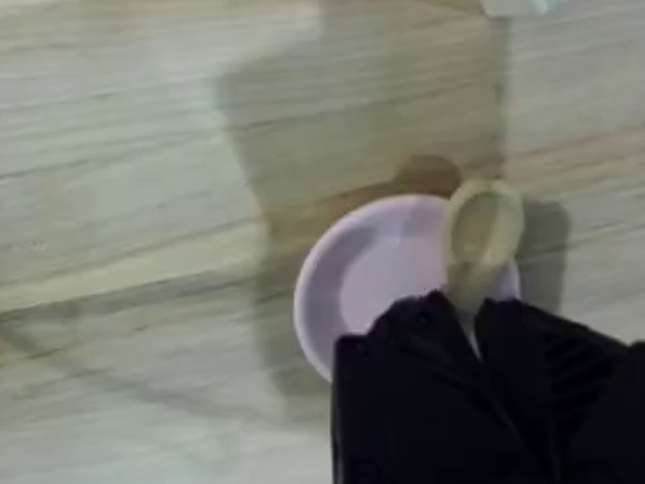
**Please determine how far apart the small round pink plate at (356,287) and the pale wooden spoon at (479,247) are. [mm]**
about 44 mm

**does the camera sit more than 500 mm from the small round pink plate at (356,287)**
no

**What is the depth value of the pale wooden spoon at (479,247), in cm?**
about 20.3 cm

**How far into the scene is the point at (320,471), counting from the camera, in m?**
about 0.246 m

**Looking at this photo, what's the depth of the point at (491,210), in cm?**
about 20.0 cm

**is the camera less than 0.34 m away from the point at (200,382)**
yes

